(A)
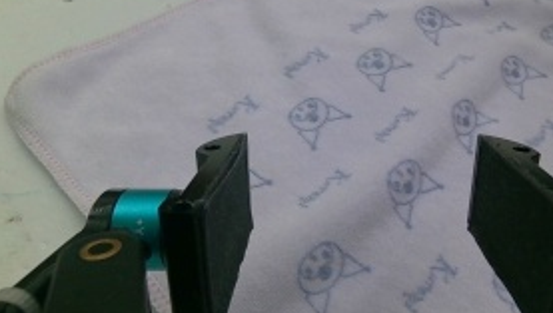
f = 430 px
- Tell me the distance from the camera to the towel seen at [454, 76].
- Roughly 22.9 cm
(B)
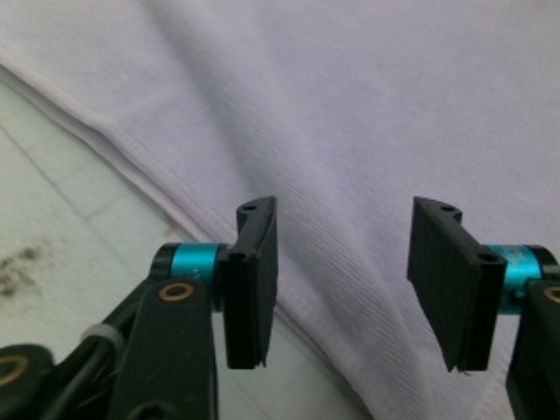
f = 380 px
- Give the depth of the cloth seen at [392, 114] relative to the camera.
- Roughly 17.4 cm
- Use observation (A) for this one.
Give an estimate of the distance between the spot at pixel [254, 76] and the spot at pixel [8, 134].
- Roughly 11.5 cm
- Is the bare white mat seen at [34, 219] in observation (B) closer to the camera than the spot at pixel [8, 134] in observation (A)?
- Yes
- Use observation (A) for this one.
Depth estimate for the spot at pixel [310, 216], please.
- Roughly 18.2 cm
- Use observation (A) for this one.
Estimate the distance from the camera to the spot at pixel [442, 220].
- Roughly 18.0 cm
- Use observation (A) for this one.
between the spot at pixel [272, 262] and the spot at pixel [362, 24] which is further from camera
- The spot at pixel [362, 24]
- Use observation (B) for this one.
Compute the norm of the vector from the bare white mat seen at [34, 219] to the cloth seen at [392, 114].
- Roughly 15.4 cm
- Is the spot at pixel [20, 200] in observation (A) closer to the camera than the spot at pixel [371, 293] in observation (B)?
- No
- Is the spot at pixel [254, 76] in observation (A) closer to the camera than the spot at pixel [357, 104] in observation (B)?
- No
